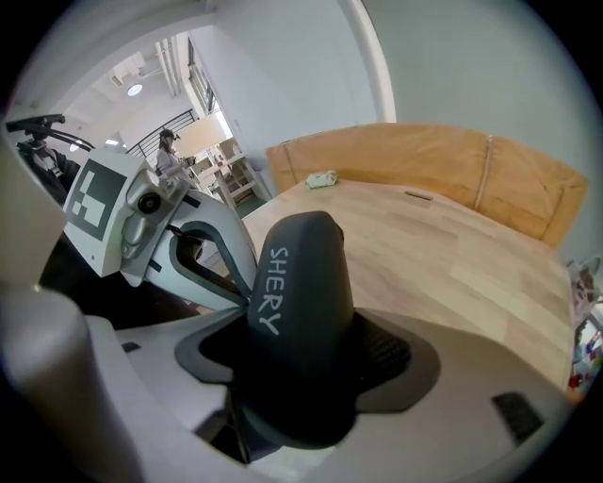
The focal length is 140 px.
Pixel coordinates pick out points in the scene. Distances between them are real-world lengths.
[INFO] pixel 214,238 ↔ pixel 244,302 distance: 2.4 inches.
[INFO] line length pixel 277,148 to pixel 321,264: 48.2 inches.
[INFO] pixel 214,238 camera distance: 4.4 inches.
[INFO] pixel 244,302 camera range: 4.2 inches.
